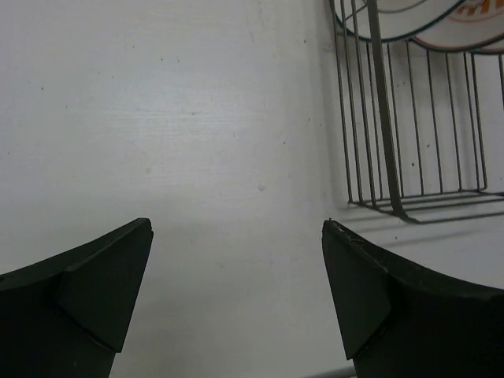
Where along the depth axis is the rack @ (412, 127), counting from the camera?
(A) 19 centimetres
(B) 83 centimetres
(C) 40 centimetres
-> (C) 40 centimetres
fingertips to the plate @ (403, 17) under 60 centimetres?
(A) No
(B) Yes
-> (B) Yes
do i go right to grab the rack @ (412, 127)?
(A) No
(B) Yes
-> (B) Yes
